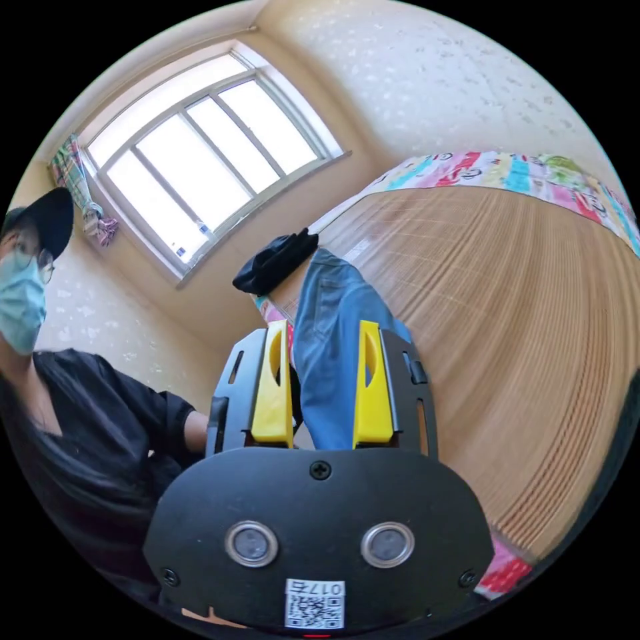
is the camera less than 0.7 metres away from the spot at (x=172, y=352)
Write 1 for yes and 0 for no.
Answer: 0
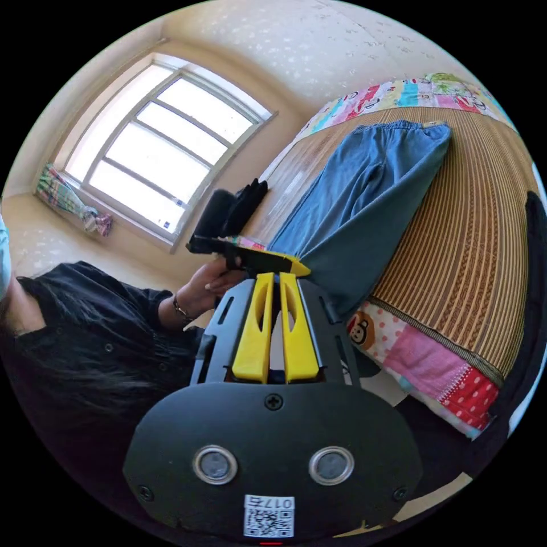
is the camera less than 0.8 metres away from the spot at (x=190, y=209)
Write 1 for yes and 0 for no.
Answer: 0
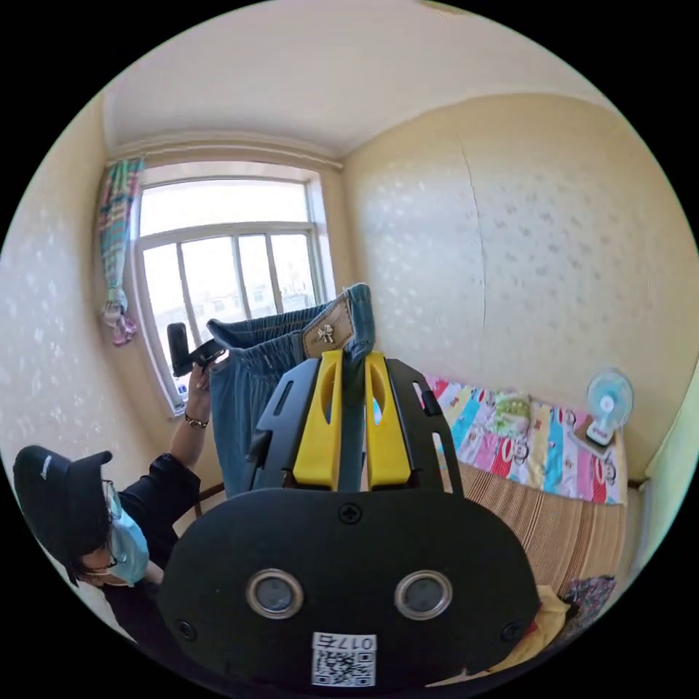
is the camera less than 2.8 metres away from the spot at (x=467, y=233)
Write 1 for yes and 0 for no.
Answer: 1
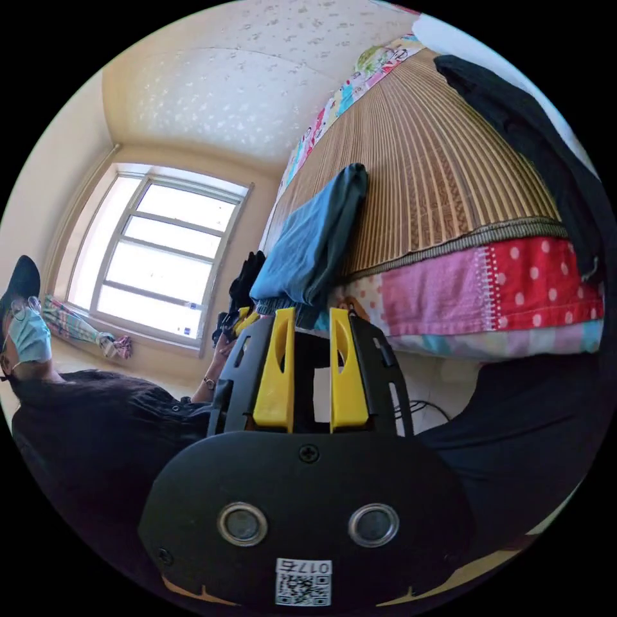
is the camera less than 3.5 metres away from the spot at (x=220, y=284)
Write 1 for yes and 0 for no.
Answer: 1
